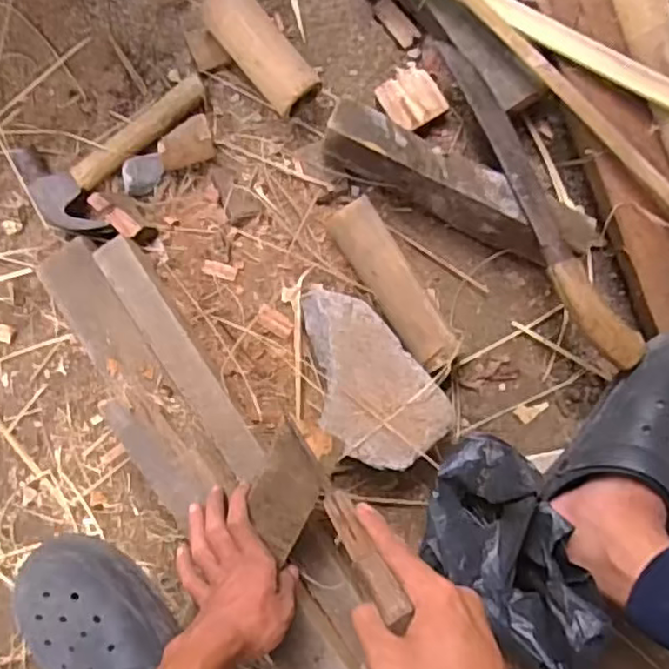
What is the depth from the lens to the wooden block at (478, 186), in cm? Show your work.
Opposite edges: (327, 124), (588, 253)
Actual size across the view ≈ 29.1 cm
Apparent size = √((588 - 327)² + (253 - 124)²) = 291 px
Focal length ≈ 660 px
Depth = focal length · actual size / apparent size = 660 · 29.1 / 291 = 66.0 cm
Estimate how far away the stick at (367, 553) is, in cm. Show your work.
Opposite edges: (326, 491), (406, 627)
Actual size across the view ≈ 10.6 cm
Apparent size = √((406 - 326)² + (627 - 491)²) = 158 px
Depth = focal length · actual size / apparent size = 660 · 10.6 / 158 = 44.3 cm
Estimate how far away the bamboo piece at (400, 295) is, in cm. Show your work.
Opposite edges: (341, 207), (449, 369)
Actual size across the view ≈ 19.8 cm
Apparent size = √((449 - 341)² + (369 - 207)²) = 195 px
Depth = focal length · actual size / apparent size = 660 · 19.8 / 195 = 67.0 cm
